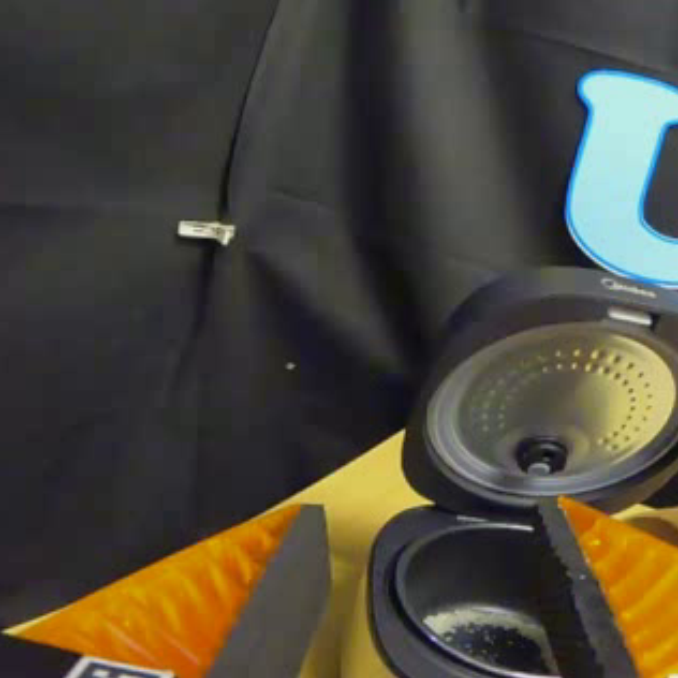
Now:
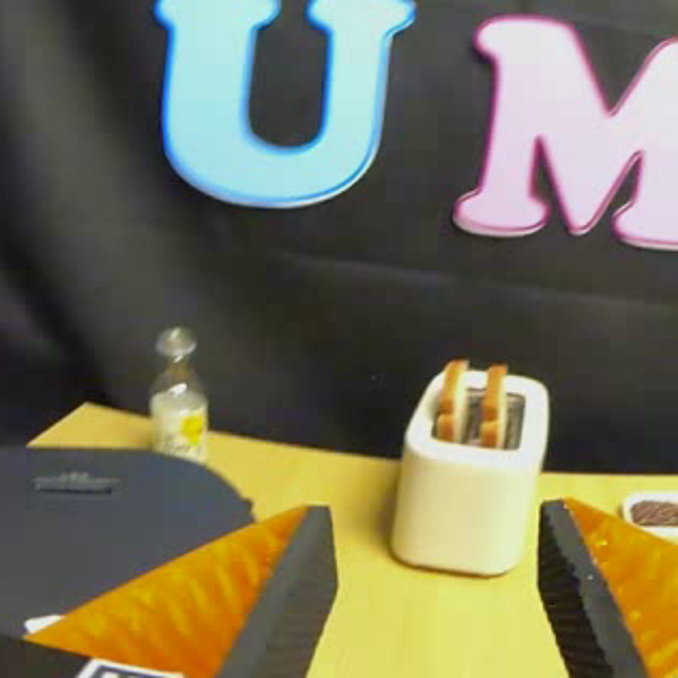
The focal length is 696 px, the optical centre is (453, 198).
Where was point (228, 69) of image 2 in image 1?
[636, 158]
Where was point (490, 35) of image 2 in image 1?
out of view
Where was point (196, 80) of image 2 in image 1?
[604, 162]
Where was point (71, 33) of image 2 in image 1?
[490, 91]
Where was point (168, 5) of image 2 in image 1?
[589, 87]
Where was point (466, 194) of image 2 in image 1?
out of view
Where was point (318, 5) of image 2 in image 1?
out of view
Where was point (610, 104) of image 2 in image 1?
out of view
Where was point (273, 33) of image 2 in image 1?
out of view
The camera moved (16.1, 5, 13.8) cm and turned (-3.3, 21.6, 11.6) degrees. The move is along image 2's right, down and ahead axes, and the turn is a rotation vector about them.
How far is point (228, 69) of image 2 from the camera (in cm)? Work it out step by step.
Match in image 1: (636, 158)
Lens distortion: too large to triangulate
Estimated depth ≈ 84.8 cm
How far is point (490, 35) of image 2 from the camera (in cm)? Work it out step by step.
Match in image 1: out of view, so can't triangulate
Estimated depth ≈ 84.8 cm
